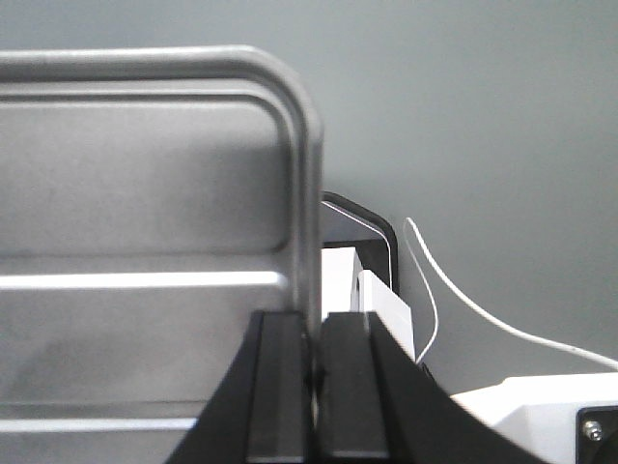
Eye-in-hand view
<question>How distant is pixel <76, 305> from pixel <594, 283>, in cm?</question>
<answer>Around 112.5 cm, point to point.</answer>
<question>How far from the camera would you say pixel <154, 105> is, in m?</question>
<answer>Around 0.120 m.</answer>
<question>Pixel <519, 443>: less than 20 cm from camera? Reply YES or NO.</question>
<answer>NO</answer>
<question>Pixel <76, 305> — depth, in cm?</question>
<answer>13.7 cm.</answer>
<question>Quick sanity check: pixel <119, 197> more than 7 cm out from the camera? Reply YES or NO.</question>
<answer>YES</answer>
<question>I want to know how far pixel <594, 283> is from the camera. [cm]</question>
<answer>The depth is 102.9 cm.</answer>
